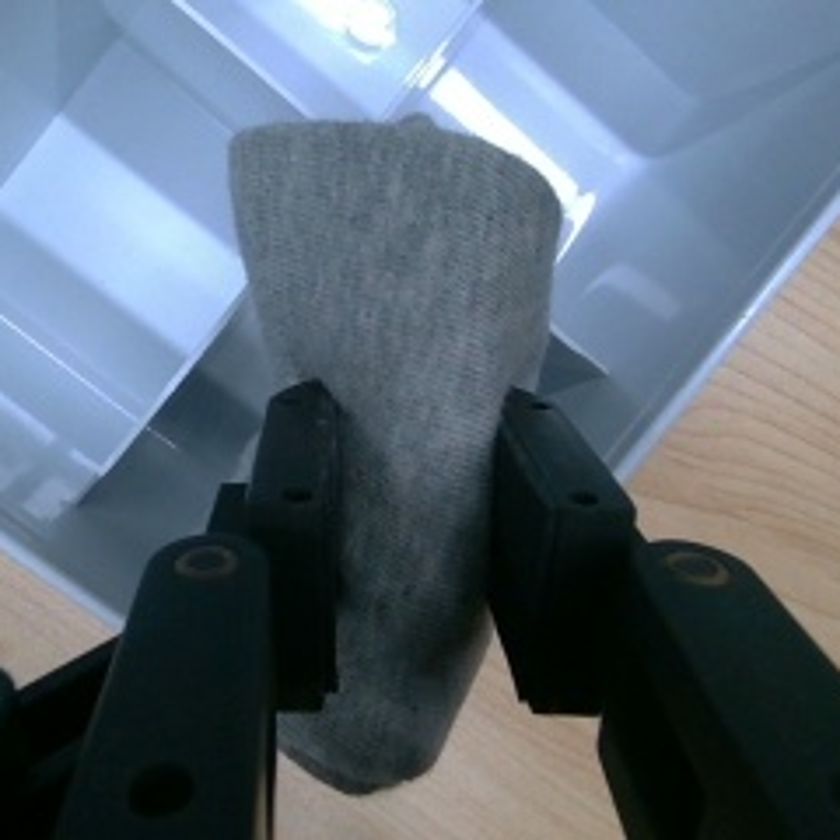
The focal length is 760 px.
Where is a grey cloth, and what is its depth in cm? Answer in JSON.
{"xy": [397, 218], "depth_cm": 8.5}
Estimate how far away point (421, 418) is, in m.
0.09
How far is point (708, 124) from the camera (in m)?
0.17
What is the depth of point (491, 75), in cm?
18.3
